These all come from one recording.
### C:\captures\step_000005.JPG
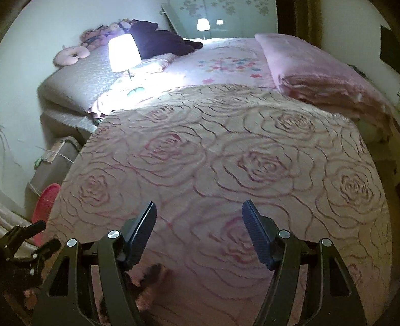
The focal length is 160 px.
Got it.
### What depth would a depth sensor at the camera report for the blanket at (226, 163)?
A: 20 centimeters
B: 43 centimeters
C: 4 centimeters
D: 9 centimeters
A

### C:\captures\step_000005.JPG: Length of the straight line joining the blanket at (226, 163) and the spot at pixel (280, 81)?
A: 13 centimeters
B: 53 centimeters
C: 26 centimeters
B

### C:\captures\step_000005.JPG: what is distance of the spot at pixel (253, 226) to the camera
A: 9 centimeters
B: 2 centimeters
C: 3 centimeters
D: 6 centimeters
A

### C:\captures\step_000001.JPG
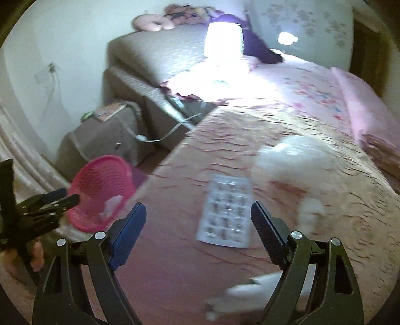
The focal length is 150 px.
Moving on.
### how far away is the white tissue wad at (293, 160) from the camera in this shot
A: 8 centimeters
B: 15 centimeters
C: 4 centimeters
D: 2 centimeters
B

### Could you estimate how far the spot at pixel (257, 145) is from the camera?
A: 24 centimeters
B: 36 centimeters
A

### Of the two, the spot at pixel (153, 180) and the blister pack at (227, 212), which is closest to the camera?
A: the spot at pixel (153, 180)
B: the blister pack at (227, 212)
B

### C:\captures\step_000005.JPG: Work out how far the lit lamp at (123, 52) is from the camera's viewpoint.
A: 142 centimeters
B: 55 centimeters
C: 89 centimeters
B

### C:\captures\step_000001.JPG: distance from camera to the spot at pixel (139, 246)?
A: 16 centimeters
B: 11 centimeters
A

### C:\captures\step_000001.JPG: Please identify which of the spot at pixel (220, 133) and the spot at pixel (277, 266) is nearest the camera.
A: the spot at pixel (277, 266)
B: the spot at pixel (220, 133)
A

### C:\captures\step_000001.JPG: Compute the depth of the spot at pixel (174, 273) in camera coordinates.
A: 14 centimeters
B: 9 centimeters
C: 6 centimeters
A

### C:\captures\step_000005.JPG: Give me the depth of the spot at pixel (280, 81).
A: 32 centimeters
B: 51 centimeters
B

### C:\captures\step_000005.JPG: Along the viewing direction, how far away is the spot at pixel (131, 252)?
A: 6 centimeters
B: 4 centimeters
A

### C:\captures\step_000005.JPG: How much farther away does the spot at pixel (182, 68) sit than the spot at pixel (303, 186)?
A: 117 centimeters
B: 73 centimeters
B

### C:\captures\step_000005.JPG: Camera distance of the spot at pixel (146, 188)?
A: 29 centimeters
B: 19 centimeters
B

